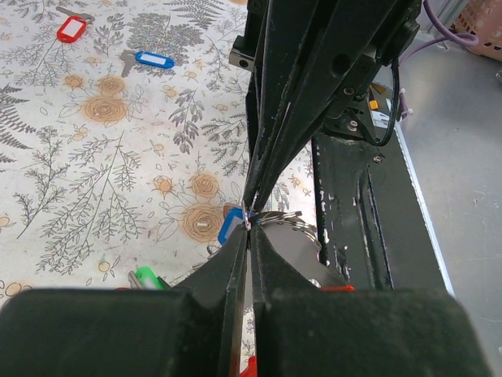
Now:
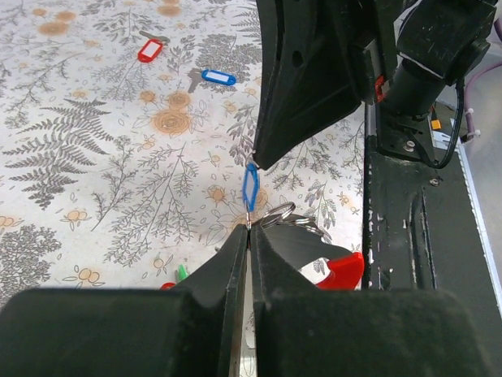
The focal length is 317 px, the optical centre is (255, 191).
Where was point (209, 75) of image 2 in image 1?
[143, 57]
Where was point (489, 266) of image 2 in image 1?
[430, 234]
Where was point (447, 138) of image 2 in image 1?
[385, 117]
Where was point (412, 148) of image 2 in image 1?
[355, 127]
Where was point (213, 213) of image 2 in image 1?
[161, 206]
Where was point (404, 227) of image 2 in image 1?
[354, 204]
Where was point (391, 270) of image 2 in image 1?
[345, 247]
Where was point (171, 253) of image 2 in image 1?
[118, 253]
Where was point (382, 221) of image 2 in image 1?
[333, 200]
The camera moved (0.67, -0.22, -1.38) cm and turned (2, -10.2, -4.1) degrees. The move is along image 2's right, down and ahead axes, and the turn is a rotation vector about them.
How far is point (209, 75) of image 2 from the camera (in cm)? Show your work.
Match in image 1: (143, 57)
Lens distortion: small
Without the rotation = (143, 57) rotated by (-2, 10.2, 4.1) degrees = (213, 70)
Shift in y = 70 - 75 = -5 px, too small to triangulate
Depth by eye ≈ 43.2 cm
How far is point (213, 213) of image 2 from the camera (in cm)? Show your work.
Match in image 1: (161, 206)
Lens distortion: small
Without the rotation = (161, 206) rotated by (-2, 10.2, 4.1) degrees = (219, 212)
Shift in x = 219 - 213 = 6 px, too small to triangulate
Depth by eye ≈ 30.6 cm
